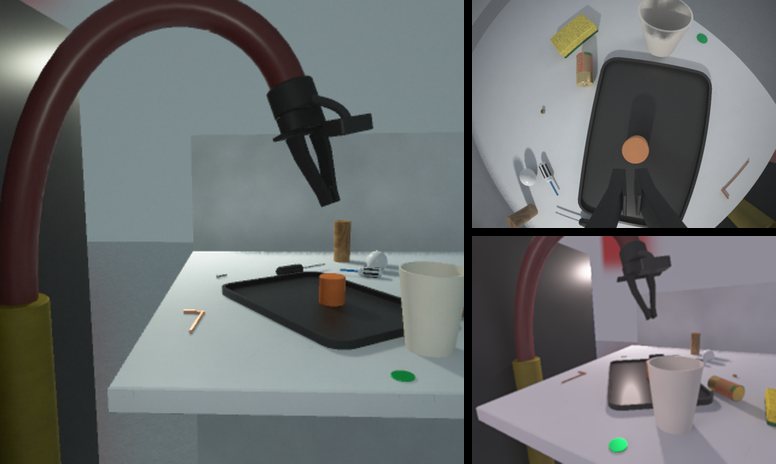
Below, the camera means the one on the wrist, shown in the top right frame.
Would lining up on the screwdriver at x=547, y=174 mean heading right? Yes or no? no
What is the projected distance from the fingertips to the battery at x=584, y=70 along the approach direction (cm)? Around 18 centimetres to go.
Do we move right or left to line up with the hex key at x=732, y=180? Right, no doubt.
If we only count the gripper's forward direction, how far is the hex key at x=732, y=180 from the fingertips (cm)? I'd say 9 centimetres.
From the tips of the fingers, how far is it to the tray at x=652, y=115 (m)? Around 0.17 metres, I'd say.
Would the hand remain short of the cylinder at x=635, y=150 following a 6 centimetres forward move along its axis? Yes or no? yes
